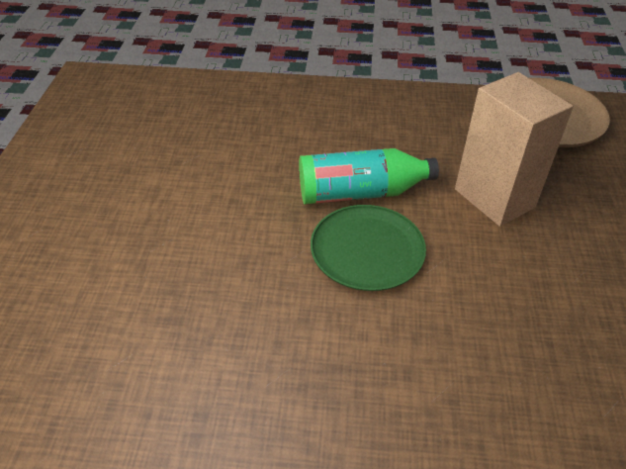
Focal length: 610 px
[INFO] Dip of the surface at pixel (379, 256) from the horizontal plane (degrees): 0
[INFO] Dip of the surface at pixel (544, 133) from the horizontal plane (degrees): 90
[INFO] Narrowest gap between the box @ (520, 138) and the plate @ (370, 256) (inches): 4.0
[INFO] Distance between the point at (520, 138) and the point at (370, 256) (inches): 9.0
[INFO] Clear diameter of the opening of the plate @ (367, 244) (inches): 5.5
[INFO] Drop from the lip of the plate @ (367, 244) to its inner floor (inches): 0.4
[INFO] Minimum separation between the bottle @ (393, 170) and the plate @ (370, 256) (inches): 0.4
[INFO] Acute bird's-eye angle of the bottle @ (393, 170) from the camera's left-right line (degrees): 8
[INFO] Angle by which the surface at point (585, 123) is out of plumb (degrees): 89
